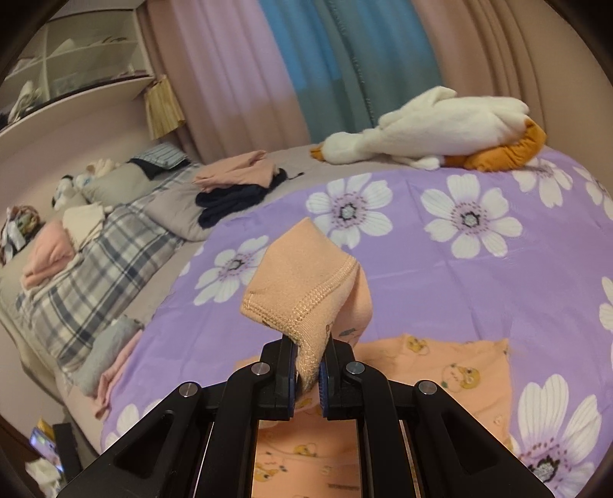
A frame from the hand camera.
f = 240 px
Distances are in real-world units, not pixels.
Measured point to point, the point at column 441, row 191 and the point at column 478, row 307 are 30.8 cm apart.
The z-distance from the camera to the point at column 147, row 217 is 81.2 cm.
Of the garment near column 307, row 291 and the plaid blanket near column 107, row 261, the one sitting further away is the plaid blanket.
